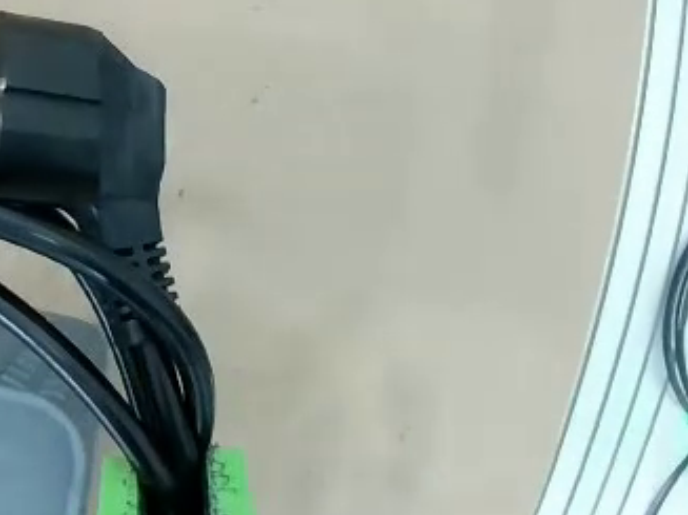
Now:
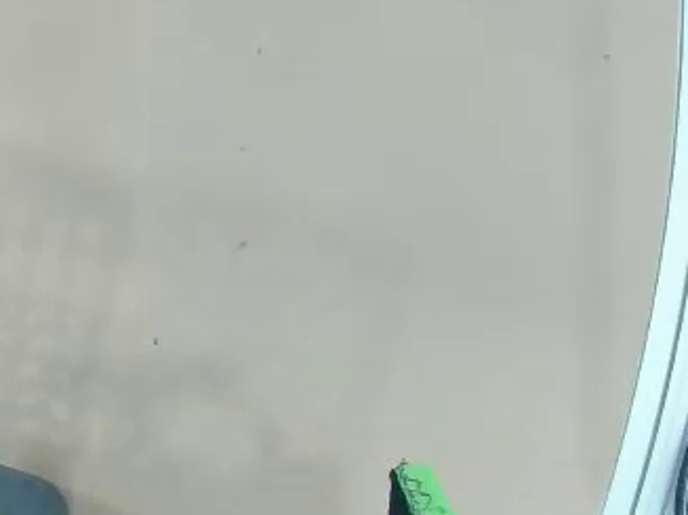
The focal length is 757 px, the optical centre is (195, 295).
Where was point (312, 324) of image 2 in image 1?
[321, 169]
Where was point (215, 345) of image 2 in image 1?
[235, 192]
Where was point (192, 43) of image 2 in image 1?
out of view
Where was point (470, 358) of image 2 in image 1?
[464, 195]
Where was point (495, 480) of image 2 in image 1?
[491, 305]
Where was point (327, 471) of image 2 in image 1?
[340, 300]
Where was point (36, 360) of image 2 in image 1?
hidden
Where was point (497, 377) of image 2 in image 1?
[489, 212]
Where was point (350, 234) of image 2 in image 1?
[352, 86]
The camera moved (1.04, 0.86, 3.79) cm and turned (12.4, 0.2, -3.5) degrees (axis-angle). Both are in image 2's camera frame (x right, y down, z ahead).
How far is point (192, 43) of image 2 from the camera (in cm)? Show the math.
Match in image 1: out of view, so can't triangulate
Depth: about 33.5 cm
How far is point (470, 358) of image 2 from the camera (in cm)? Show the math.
Match in image 1: (464, 195)
Lens distortion: too large to triangulate
Depth: about 33.6 cm
